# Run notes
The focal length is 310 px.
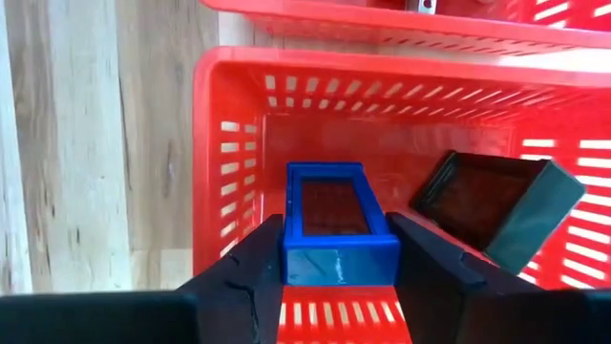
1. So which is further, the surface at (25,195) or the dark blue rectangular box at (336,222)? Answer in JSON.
{"value": "surface at (25,195)"}
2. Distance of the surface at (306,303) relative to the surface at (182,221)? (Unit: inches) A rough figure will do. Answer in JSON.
{"value_in": 3}
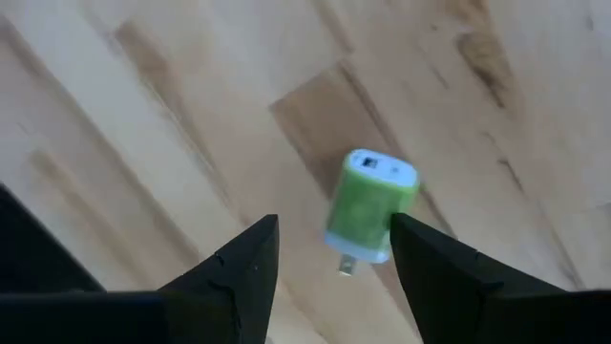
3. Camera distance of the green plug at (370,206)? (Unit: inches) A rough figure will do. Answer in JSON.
{"value_in": 4}
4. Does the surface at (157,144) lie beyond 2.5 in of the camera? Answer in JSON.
{"value": true}
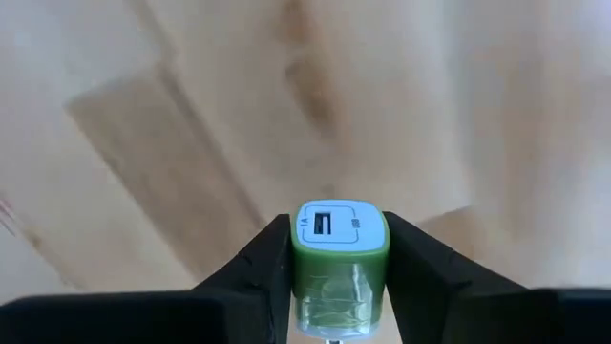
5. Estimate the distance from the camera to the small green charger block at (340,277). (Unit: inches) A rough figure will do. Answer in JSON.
{"value_in": 3}
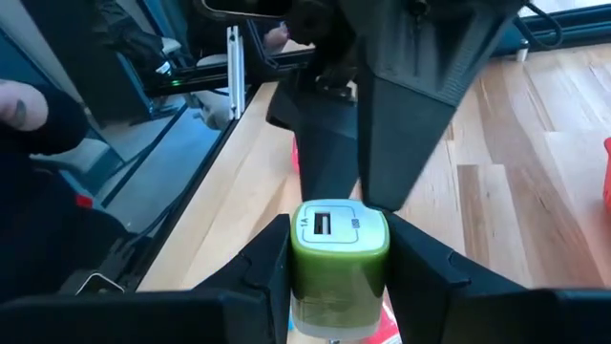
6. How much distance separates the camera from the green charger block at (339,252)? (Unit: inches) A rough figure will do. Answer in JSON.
{"value_in": 3}
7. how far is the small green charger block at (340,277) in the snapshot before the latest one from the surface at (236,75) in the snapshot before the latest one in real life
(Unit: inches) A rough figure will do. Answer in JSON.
{"value_in": 3}
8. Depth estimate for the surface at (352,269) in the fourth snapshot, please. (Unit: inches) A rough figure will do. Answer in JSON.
{"value_in": 3}
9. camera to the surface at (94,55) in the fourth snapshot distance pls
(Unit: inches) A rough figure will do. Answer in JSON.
{"value_in": 89}
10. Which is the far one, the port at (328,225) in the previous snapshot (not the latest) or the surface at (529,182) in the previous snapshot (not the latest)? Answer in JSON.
{"value": "surface at (529,182) in the previous snapshot (not the latest)"}
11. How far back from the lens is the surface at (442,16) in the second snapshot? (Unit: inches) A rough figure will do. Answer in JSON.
{"value_in": 4}
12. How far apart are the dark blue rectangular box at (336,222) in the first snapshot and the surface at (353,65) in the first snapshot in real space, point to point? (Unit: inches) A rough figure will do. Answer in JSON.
{"value_in": 2}
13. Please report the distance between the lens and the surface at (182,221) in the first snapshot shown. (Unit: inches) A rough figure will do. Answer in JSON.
{"value_in": 6}
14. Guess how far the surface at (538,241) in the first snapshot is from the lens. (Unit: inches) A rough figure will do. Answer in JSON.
{"value_in": 4}
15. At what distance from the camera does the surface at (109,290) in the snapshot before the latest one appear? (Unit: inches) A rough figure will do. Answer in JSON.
{"value_in": 6}
